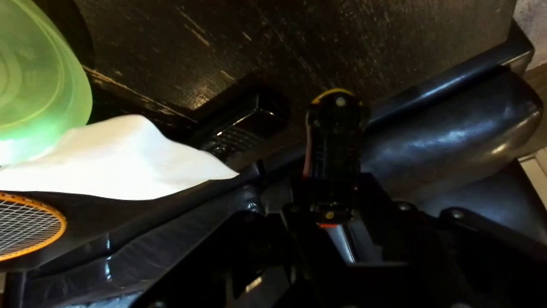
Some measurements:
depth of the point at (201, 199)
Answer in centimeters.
81
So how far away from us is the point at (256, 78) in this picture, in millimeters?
248
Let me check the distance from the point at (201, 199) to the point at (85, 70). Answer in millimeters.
640
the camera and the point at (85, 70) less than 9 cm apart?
No.
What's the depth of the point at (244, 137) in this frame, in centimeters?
29
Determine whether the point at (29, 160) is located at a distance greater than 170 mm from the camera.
Yes.
